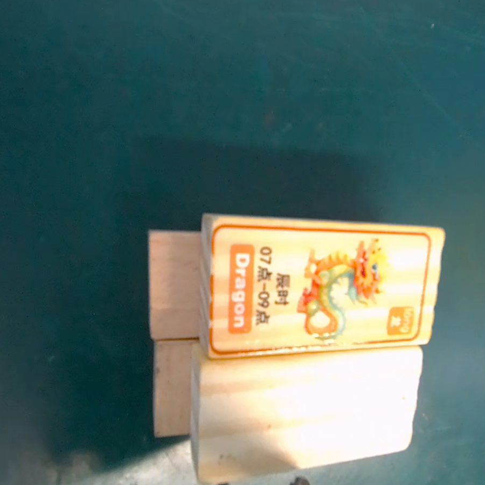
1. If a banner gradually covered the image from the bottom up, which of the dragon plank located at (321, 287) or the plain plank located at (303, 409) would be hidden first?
The plain plank
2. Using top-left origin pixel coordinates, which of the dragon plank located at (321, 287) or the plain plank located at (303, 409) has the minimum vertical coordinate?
The dragon plank
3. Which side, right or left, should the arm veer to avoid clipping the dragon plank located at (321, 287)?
Left
